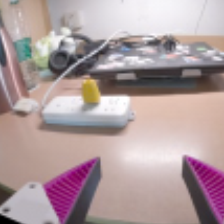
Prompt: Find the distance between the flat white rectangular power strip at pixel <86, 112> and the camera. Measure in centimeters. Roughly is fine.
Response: 34 centimeters or so.

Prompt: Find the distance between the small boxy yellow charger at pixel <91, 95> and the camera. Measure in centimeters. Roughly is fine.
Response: 35 centimeters or so.

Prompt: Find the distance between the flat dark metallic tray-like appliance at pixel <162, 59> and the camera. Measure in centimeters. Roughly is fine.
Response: 44 centimeters or so.

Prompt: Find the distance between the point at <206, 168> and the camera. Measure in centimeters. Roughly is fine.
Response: 12 centimeters or so.

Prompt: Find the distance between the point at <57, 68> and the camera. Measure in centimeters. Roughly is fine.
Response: 57 centimeters or so.

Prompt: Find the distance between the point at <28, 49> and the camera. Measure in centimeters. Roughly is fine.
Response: 53 centimeters or so.

